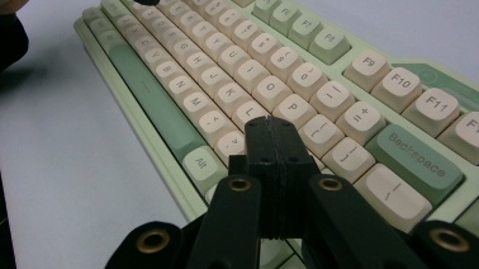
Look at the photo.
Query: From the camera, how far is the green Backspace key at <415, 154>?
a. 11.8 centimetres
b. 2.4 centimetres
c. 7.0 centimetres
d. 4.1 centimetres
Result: a. 11.8 centimetres
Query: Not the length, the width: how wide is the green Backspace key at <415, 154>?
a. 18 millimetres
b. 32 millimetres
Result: a. 18 millimetres
